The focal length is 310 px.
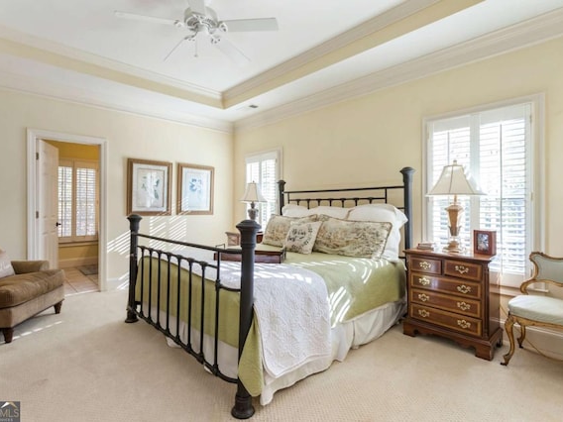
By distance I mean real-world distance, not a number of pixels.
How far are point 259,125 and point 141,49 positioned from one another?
2.20 m

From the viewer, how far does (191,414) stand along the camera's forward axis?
1731mm

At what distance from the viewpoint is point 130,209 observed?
445cm

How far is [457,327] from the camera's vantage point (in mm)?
2577

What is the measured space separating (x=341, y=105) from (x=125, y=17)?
2580 mm

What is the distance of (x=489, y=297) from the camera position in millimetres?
2472

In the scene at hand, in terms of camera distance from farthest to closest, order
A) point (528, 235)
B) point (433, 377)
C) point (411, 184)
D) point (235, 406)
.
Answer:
point (411, 184) → point (528, 235) → point (433, 377) → point (235, 406)

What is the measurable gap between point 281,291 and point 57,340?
2.17 m

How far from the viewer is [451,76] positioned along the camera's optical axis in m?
3.09

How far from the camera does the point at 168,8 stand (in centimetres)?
268

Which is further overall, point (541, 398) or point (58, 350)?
point (58, 350)

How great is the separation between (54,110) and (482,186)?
4.91 meters

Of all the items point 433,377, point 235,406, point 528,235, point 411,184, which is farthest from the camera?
point 411,184

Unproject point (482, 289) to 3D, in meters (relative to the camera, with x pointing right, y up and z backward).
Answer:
(1.57, -0.62, -2.45)

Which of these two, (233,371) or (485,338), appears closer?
(233,371)

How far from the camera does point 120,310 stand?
3467mm

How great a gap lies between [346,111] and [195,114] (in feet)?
8.17

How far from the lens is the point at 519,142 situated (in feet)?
8.82

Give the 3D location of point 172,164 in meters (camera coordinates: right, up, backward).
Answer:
(-1.73, 0.74, -4.91)

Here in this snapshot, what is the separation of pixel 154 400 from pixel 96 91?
3.86 meters

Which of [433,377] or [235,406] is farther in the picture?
[433,377]

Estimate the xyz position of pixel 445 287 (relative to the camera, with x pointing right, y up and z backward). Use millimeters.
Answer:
(1387, -650, -2645)

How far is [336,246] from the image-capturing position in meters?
3.12
